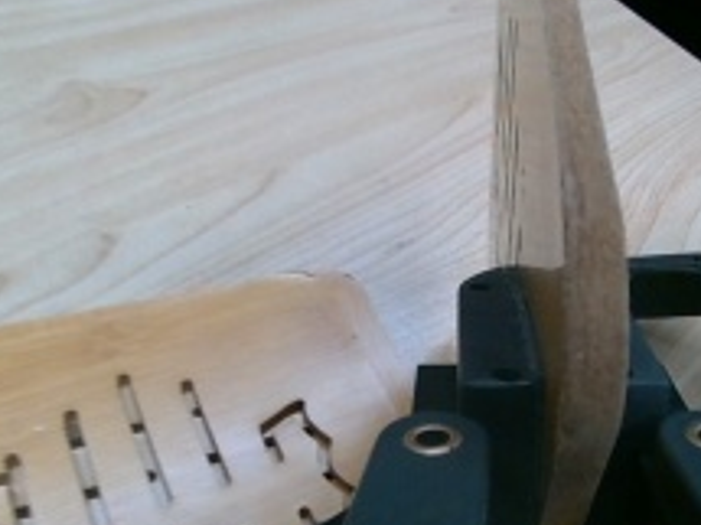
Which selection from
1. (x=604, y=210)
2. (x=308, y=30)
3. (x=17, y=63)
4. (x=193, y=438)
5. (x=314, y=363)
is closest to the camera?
(x=604, y=210)

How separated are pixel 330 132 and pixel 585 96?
0.232 metres

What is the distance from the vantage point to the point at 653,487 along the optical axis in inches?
2.76

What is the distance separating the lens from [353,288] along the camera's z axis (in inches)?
9.48

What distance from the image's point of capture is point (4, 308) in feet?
0.730

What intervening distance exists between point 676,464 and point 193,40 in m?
0.295

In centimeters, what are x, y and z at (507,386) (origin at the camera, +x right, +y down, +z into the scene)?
(1.8, 1.4, 7.7)

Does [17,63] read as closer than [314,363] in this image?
No

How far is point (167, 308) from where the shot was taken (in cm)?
22.2

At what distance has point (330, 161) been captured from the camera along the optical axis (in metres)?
0.286

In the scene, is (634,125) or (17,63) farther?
(634,125)

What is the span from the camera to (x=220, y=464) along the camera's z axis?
19.2cm

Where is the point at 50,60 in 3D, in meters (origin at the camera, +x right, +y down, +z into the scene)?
(-0.114, -0.078, 0.295)

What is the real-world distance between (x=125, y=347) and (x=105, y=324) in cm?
1.0

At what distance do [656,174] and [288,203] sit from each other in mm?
174

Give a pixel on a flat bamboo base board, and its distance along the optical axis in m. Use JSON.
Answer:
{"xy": [96, 435], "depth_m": 0.193}

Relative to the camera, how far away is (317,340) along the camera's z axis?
0.222 m

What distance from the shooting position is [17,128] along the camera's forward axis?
0.269 m
